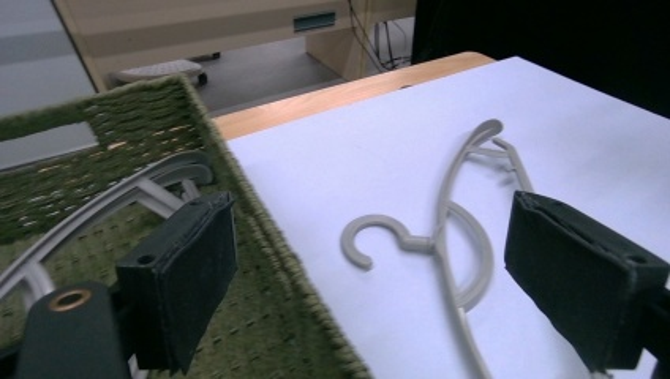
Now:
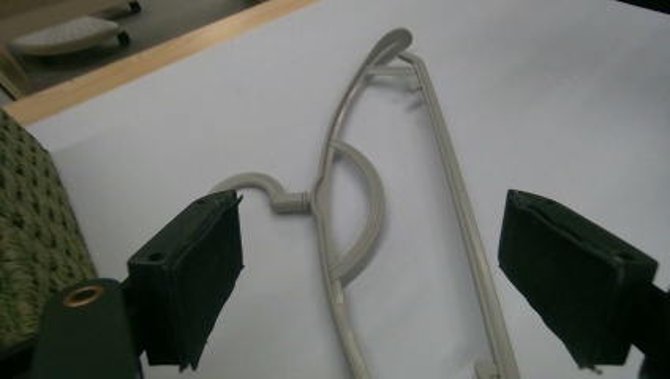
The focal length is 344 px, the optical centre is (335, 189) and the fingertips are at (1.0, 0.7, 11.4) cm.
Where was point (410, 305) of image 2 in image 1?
[519, 336]
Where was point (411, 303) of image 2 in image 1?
[520, 335]
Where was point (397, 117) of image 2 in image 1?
[491, 189]
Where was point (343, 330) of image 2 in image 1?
[470, 344]
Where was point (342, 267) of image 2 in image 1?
[464, 298]
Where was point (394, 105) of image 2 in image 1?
[488, 179]
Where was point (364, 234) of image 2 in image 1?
[479, 275]
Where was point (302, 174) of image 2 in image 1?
[420, 222]
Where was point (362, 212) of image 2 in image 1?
[472, 258]
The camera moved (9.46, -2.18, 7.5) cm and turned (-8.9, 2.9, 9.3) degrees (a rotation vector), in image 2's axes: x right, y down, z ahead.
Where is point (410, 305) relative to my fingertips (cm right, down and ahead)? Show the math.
Same point in image 1: (519, 336)
Lens distortion: small
Corrected for the turn = (519, 336) rotated by (8.9, -2.9, -9.3) degrees = (505, 246)
Shift in x = 505 - 410 = 95 px
Pixels from centre = 505 - 335 = 170 px
Depth = (focal length · move right - pixels from centre · move ahead) / shift = (344 · 9.46 - 170 · 7.5) / 95 = (3254.24 - 1275) / 95 = 1979.24 / 95 = 20.8 cm
Right of the camera = (x - centre x) · depth / focal length = (410 - 335) · 20.8 / 344 = 4.5 cm
Down from the camera = (y - centre y) · depth / focal length = (305 - 189) · 20.8 / 344 = 7.0 cm
From the fingertips = (right, down, depth) - fingertips = (4.5, 7.0, 20.8) - (1.0, 0.7, 11.4) = (3.5, 6.3, 9.4) cm
Would the fingertips close on that exact spot? no
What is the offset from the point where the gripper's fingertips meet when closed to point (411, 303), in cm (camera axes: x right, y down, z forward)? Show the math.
Same point in image 1: (520, 335)
Lens distortion: small
Corrected for the turn = (520, 335) rotated by (8.9, -2.9, -9.3) degrees = (506, 245)
Shift in x = 506 - 411 = 95 px
Pixels from centre = 506 - 335 = 171 px
Depth = (focal length · move right - pixels from centre · move ahead) / shift = (344 · 9.46 - 171 · 7.5) / 95 = (3254.24 - 1282.5) / 95 = 1971.74 / 95 = 20.8 cm
Right of the camera = (x - centre x) · depth / focal length = (411 - 335) · 20.8 / 344 = 4.6 cm
Down from the camera = (y - centre y) · depth / focal length = (303 - 189) · 20.8 / 344 = 6.9 cm
From the fingertips = (right, down, depth) - fingertips = (4.6, 6.9, 20.8) - (1.0, 0.7, 11.4) = (3.6, 6.2, 9.4) cm
Would the fingertips close on that exact spot? no
